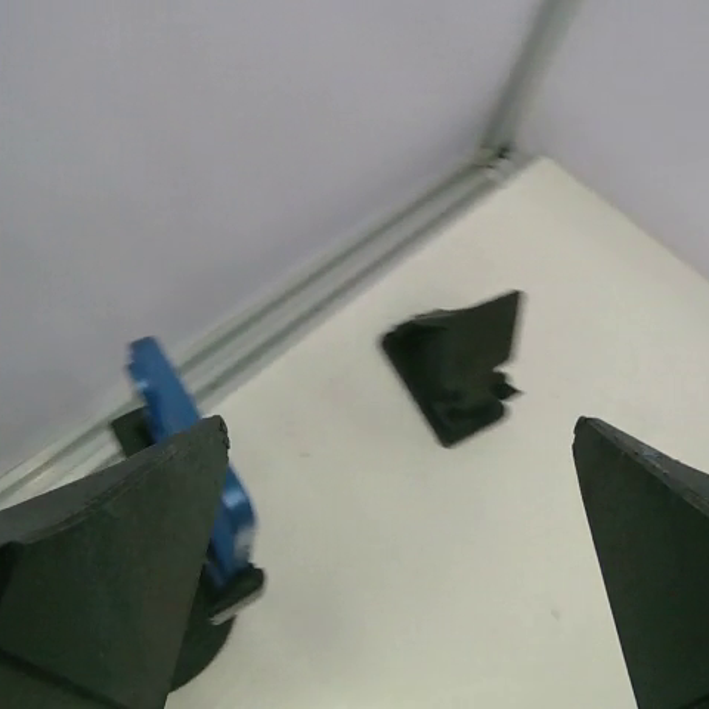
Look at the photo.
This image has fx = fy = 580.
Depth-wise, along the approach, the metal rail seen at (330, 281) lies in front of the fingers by 331 mm.
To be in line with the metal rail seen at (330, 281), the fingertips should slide 72 mm to the left.
